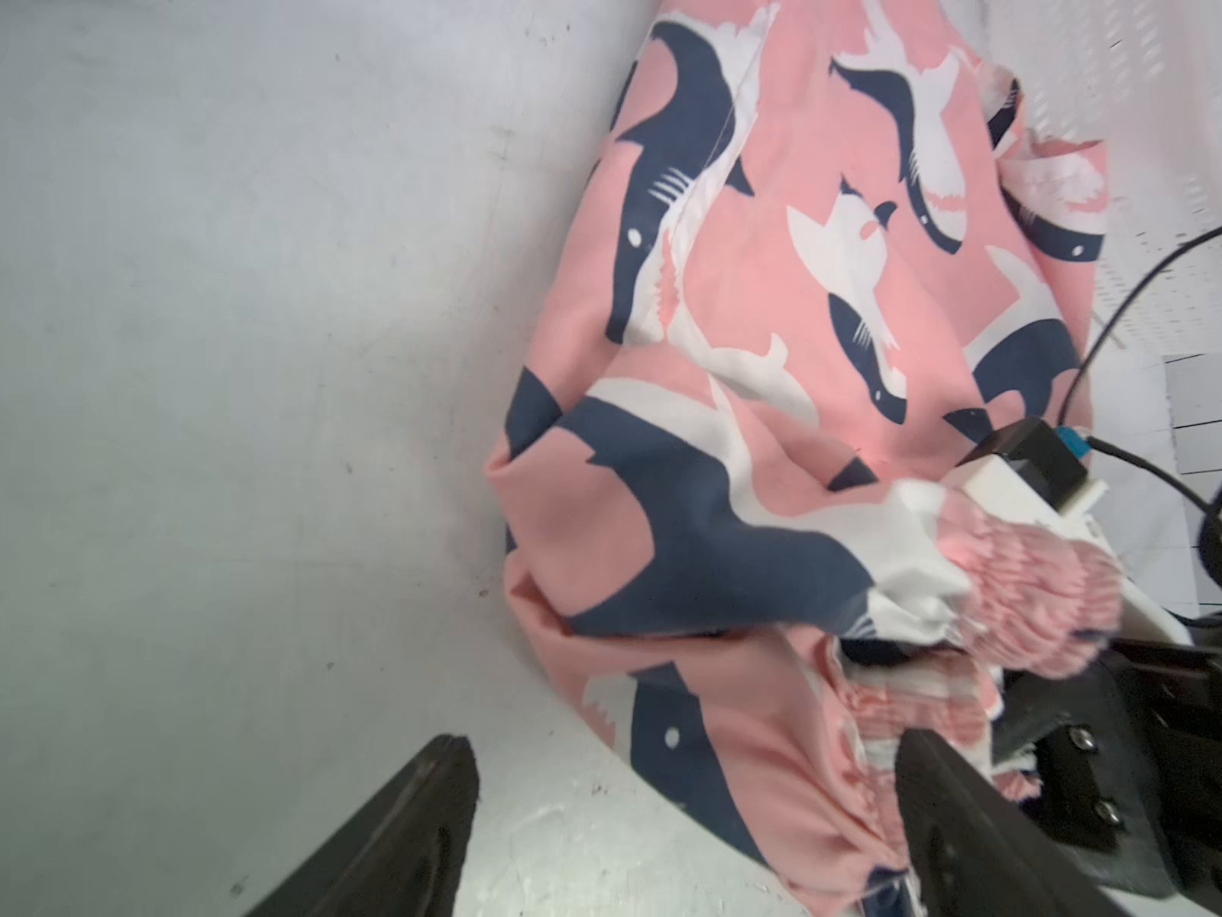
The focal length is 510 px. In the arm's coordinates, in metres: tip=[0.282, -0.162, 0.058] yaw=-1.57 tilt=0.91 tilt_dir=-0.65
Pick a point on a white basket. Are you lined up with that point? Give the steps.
White basket: at (1126, 71)
Where the gripper would land if lowered vertically: (584, 716)
Gap right in the image ≈ 0.275 m
Gap up in the image ≈ 0.276 m
Image right, in the arm's axes = (cos(yaw), sin(yaw)) = (cos(-1.57), sin(-1.57)) = (0.001, -1.000)
Image up, in the arm's axes = (-sin(yaw), cos(yaw)) = (1.000, 0.001)
Move = gap right × image right + gap up × image up = 0.275 × (0.001, -1.000) + 0.276 × (1.000, 0.001) = (0.276, -0.275) m
New position = tip + move = (0.282, -0.162) + (0.276, -0.275) = (0.558, -0.437) m
Length of the move = √(0.276² + (-0.275)²) = 0.390 m
Lined up (within 0.02 m)? 0.390 ≥ 0.02, so no
